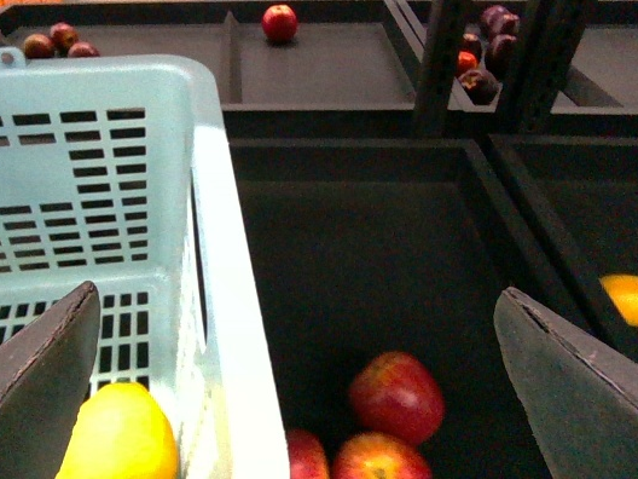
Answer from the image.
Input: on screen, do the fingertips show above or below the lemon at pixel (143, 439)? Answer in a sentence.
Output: The fingertips appear above the lemon at pixel (143, 439) in the picture.
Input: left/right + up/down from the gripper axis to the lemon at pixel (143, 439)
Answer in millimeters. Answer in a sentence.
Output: The sideways and vertical offset from the gripper's axis to the lemon at pixel (143, 439) is 70 millimeters left and 173 millimeters down.
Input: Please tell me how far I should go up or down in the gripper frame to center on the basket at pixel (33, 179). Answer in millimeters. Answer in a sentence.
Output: For the arm to point straight at the basket at pixel (33, 179), its up/down shift in the end effector's frame is 88 millimeters down.
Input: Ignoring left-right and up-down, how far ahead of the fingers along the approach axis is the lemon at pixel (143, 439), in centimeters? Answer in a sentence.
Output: Along the gripper's pointing direction, the lemon at pixel (143, 439) lies ahead of the fingertips by 8.1 centimeters.
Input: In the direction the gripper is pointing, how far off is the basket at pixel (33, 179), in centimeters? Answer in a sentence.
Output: For the fingertips to be even with the basket at pixel (33, 179), the arm must advance 21.7 centimeters.
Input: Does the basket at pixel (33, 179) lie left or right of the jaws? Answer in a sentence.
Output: Compared with the jaws, the basket at pixel (33, 179) is off to the left.
